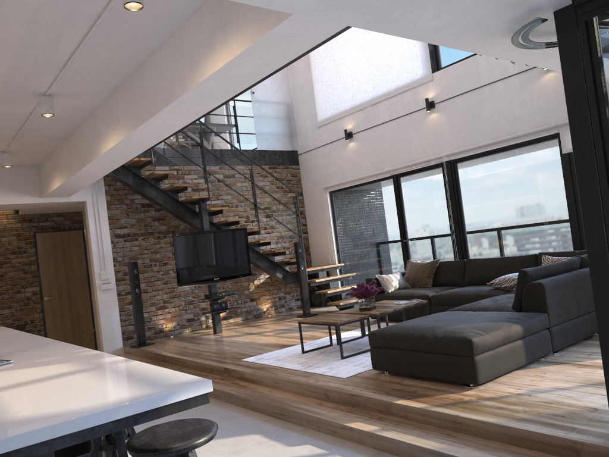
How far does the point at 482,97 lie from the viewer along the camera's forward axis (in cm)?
685

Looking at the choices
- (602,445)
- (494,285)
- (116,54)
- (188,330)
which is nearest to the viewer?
(602,445)

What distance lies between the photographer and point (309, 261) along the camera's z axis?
993 cm

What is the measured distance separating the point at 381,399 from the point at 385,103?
5.63 metres

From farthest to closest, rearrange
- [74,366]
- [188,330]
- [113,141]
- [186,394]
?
1. [188,330]
2. [113,141]
3. [74,366]
4. [186,394]

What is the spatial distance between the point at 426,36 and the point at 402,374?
2577 millimetres

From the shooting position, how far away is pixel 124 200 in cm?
793

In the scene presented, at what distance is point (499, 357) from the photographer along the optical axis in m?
3.66

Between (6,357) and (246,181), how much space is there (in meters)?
5.62

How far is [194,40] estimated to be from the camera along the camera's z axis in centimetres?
340

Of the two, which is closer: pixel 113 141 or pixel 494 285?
pixel 113 141

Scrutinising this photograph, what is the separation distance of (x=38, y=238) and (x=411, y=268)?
20.0ft

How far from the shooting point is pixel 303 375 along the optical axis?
453cm

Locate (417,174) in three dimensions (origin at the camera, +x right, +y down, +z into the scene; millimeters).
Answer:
(1690, -938, 7908)

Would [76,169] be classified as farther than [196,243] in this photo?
No

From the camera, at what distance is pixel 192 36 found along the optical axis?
3.42 metres

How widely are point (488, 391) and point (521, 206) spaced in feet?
12.5

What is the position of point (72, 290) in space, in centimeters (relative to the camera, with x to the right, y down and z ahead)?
(-395, 92, 900)

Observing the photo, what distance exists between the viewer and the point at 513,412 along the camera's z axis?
3.00m

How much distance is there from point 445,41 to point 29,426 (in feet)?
8.21

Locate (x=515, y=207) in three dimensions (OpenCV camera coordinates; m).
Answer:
(2.68, -0.37, 6.71)

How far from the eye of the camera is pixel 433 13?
7.79 ft

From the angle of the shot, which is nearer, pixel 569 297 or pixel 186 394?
pixel 186 394
